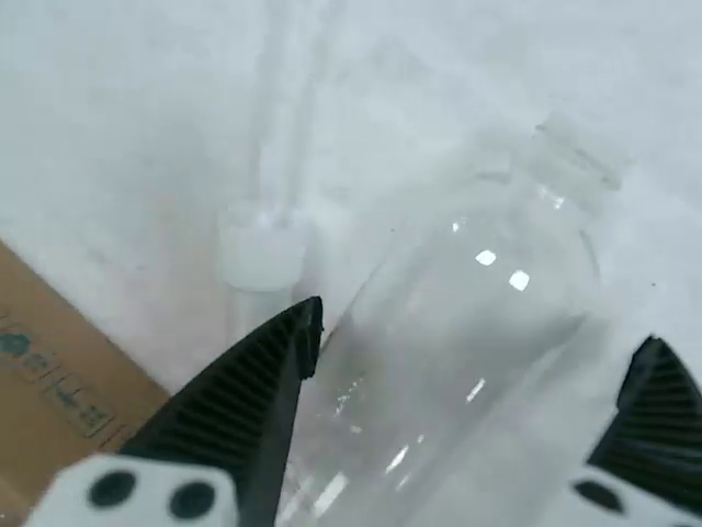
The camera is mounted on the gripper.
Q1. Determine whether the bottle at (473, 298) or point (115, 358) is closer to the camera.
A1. The closer one is the bottle at (473, 298).

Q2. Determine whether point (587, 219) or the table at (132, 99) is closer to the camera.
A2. The closer one is point (587, 219).

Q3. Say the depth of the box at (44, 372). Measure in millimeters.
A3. Roughly 162 mm.

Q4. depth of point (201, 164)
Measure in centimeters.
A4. Around 17.8 cm.

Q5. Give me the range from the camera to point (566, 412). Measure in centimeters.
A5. Around 15.7 cm.

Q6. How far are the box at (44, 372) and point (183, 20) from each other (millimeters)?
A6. I'd say 127 mm.

